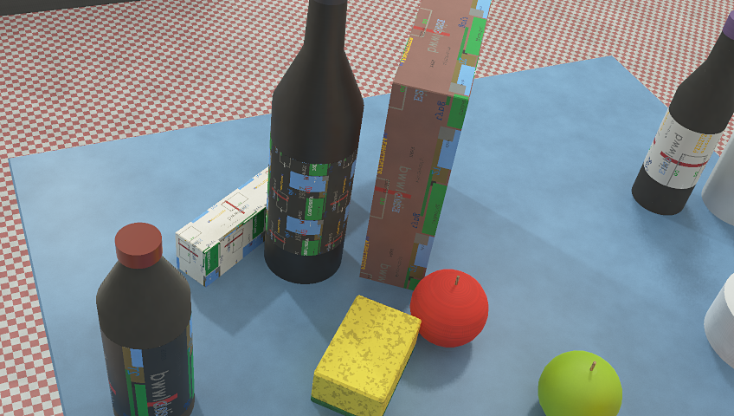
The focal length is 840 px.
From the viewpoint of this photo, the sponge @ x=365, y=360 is 27.0 inches away.
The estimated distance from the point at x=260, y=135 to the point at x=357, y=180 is 5.0 inches.
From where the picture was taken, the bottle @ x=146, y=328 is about 22.3 inches away.
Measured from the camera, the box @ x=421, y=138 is 26.6 inches away.
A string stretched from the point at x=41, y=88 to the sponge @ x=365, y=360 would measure 62.3 inches.
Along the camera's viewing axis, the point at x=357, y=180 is 35.6 inches out.
